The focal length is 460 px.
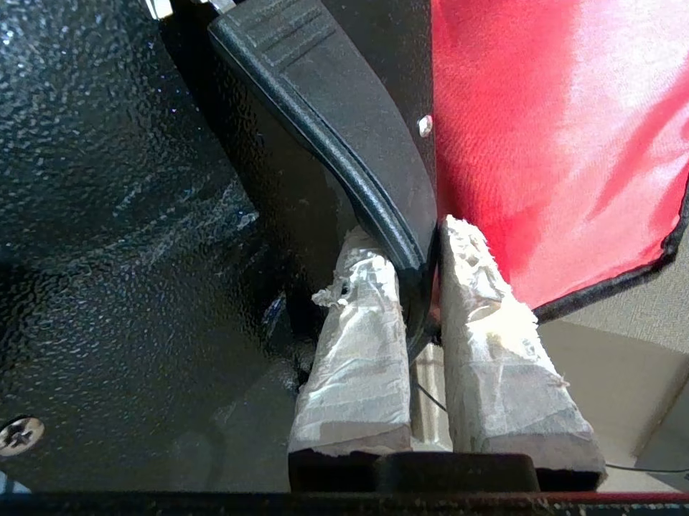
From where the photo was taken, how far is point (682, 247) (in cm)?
27.1

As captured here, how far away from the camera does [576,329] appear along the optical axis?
0.356m

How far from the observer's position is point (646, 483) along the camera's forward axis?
404 millimetres

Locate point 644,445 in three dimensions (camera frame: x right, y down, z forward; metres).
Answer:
(0.266, 0.167, 0.387)

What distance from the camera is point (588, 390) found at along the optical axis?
0.387 m

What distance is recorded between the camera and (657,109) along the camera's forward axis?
0.224 metres

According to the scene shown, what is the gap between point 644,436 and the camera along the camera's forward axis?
1.248ft

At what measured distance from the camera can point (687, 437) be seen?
354 mm

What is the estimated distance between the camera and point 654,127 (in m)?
0.230

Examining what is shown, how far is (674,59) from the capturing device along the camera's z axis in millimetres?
208
